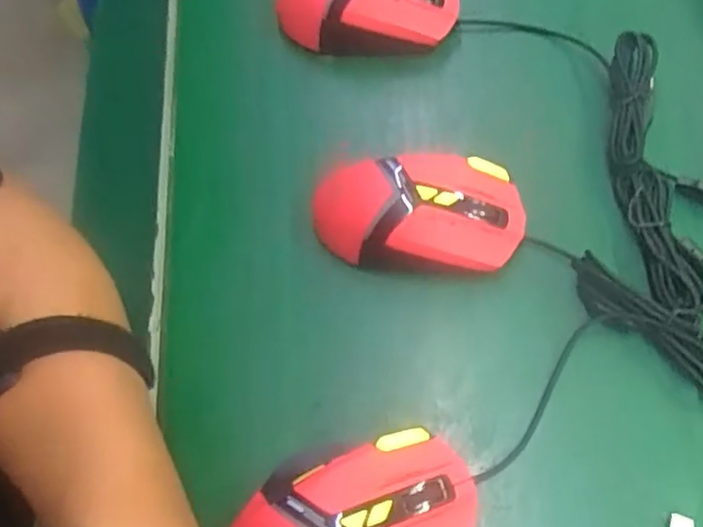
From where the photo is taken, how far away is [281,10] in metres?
0.484

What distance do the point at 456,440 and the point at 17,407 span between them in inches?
7.79

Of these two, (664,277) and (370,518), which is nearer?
(370,518)

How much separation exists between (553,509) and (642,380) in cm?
8.5

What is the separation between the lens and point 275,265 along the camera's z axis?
402 millimetres

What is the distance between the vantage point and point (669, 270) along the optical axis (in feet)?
1.124

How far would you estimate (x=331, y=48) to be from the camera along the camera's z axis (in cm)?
46.4

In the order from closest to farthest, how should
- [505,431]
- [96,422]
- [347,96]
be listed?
[96,422]
[505,431]
[347,96]

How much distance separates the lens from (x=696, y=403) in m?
0.330

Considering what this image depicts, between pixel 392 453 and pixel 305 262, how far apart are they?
0.133 metres

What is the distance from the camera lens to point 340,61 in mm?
469

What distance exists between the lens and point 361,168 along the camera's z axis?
38.5 centimetres

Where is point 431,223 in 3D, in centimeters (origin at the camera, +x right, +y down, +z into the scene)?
(4.5, -2.2, 36.2)

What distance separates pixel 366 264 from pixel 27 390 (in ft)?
0.579

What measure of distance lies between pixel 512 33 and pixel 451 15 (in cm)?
4.8

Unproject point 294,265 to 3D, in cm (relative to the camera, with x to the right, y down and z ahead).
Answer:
(-3.1, 0.1, 40.0)

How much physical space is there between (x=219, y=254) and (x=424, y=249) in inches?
4.95

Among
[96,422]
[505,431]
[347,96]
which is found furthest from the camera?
[347,96]

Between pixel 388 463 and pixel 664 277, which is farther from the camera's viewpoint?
pixel 664 277

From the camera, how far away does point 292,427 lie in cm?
35.7

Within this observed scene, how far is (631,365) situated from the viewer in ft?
1.127

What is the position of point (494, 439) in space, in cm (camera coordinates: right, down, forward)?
(7.6, 9.3, 34.0)

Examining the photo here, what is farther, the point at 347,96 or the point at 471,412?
the point at 347,96
